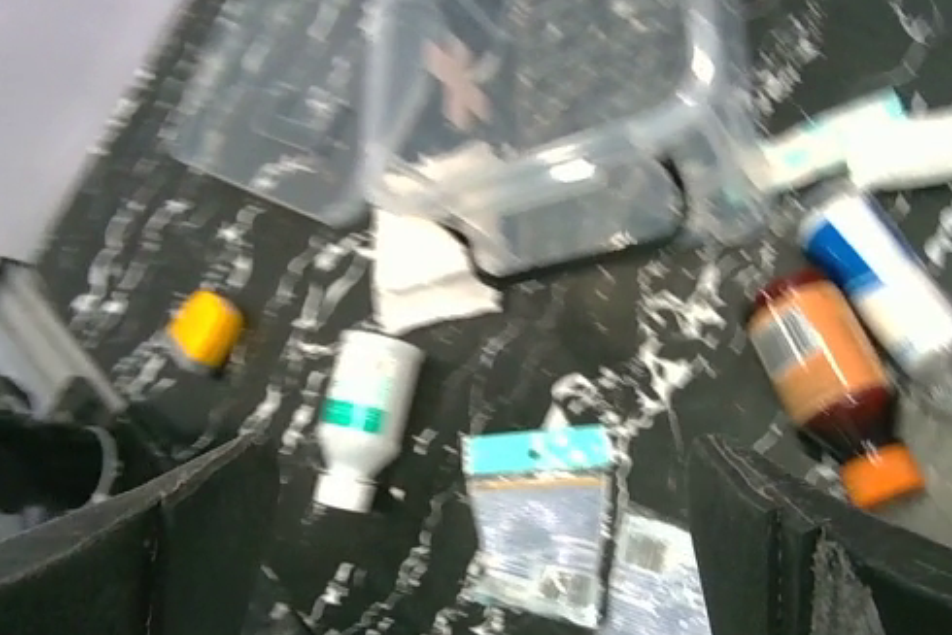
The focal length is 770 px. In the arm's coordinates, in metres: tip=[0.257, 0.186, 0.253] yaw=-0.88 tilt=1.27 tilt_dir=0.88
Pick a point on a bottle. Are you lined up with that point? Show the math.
Bottle: at (820, 362)
Going straight down, the gripper lands at: (757, 549)
Error right in the picture ≈ 0.043 m
Error up in the picture ≈ 0.067 m
Picture right, in the arm's axes = (cos(yaw), sin(yaw)) = (cos(-0.88), sin(-0.88)) = (0.637, -0.771)
Picture up, in the arm's axes = (-sin(yaw), cos(yaw)) = (0.771, 0.637)
Move = error right × picture right + error up × picture up = 0.043 × (0.637, -0.771) + 0.067 × (0.771, 0.637) = (0.079, 0.010) m
Goal = tip + move = (0.257, 0.186) + (0.079, 0.010) = (0.336, 0.196) m
Length of the move = √(0.079² + 0.010²) = 0.080 m
Lined up (within 0.02 m)? 0.080 ≥ 0.02, so no
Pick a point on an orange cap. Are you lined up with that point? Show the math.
Orange cap: at (884, 474)
Going straight down, the gripper lands at: (757, 549)
Error right in the picture ≈ 0.060 m
Error up in the picture ≈ 0.022 m
Picture right, in the arm's axes = (cos(yaw), sin(yaw)) = (cos(-0.88), sin(-0.88)) = (0.637, -0.771)
Picture up, in the arm's axes = (-sin(yaw), cos(yaw)) = (0.771, 0.637)
Move = error right × picture right + error up × picture up = 0.060 × (0.637, -0.771) + 0.022 × (0.771, 0.637) = (0.055, -0.032) m
Goal = tip + move = (0.257, 0.186) + (0.055, -0.032) = (0.312, 0.154) m
Length of the move = √(0.055² + (-0.032)²) = 0.064 m
Lined up (within 0.02 m)? 0.064 ≥ 0.02, so no
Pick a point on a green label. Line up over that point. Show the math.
Green label: at (340, 412)
Going straight down, the gripper lands at: (757, 549)
Error right in the picture ≈ -0.208 m
Error up in the picture ≈ 0.081 m
Picture right, in the arm's axes = (cos(yaw), sin(yaw)) = (cos(-0.88), sin(-0.88)) = (0.637, -0.771)
Picture up, in the arm's axes = (-sin(yaw), cos(yaw)) = (0.771, 0.637)
Move = error right × picture right + error up × picture up = -0.208 × (0.637, -0.771) + 0.081 × (0.771, 0.637) = (-0.070, 0.212) m
Goal = tip + move = (0.257, 0.186) + (-0.070, 0.212) = (0.187, 0.398) m
Length of the move = √((-0.070)² + 0.212²) = 0.223 m
Lined up to begin with (within 0.02 m)? 0.223 ≥ 0.02, so no
